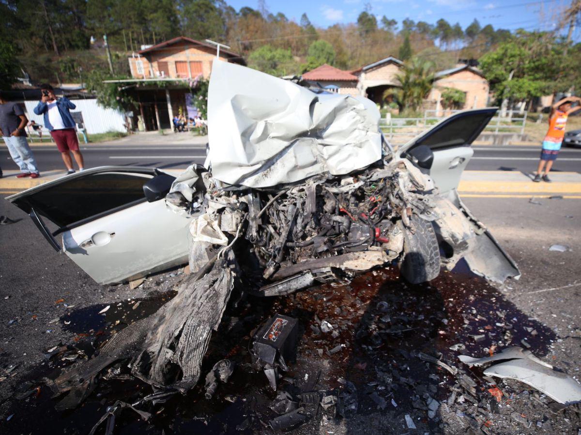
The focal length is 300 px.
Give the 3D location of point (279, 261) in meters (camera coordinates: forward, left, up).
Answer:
(2.92, 0.11, -0.43)

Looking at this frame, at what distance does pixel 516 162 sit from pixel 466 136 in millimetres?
7621

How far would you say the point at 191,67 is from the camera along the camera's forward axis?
28000 mm

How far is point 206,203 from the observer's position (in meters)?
3.12

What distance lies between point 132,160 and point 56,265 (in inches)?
345

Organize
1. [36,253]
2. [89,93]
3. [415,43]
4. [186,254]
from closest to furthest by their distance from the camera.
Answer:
[186,254] < [36,253] < [89,93] < [415,43]

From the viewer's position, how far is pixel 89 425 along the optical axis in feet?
6.51

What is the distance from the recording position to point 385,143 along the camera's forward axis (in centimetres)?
374

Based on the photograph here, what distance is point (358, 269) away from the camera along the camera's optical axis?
9.34ft

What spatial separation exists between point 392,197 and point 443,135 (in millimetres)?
1749

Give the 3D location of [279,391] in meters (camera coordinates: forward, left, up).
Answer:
(2.19, 0.08, -1.27)

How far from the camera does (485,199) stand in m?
6.14

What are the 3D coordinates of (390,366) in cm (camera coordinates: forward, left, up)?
(237, -79, -118)

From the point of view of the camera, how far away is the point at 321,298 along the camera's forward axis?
3.20 metres

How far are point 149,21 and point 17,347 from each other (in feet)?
225

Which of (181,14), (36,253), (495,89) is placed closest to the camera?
(36,253)

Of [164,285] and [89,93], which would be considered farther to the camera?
[89,93]

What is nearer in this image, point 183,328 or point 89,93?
point 183,328

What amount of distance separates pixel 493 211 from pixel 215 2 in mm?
74293

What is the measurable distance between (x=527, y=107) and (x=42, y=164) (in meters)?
42.6

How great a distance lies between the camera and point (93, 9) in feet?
185

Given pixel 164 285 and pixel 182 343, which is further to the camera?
pixel 164 285

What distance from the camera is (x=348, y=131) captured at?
304 cm
